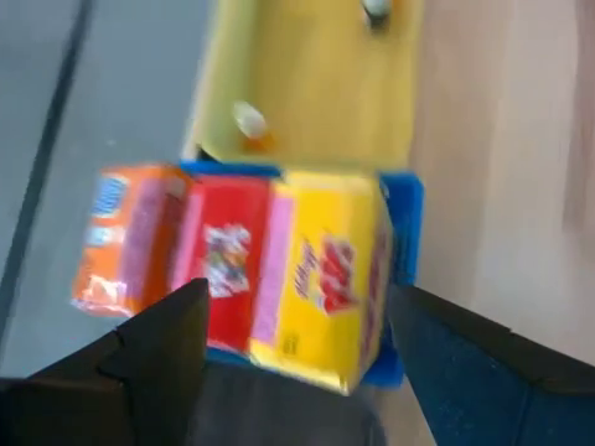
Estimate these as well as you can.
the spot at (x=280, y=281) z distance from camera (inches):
6
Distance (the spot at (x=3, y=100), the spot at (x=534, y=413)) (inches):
77
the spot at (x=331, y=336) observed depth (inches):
6
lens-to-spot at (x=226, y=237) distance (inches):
6
